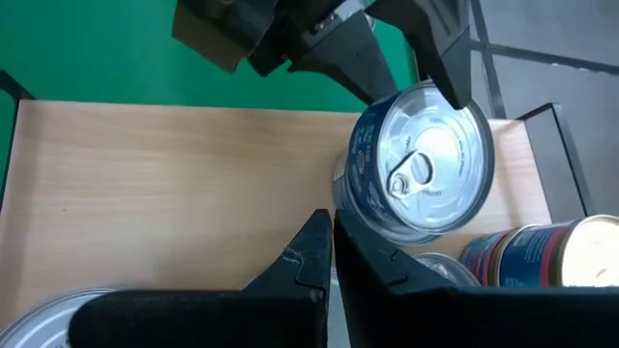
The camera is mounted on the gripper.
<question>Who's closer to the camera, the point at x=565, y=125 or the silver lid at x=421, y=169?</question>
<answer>silver lid at x=421, y=169</answer>
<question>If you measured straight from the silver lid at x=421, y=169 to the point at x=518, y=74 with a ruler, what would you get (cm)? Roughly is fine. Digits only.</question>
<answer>206</answer>
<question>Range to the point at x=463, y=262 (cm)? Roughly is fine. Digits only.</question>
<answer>23</answer>
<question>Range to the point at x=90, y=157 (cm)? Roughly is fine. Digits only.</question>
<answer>20</answer>
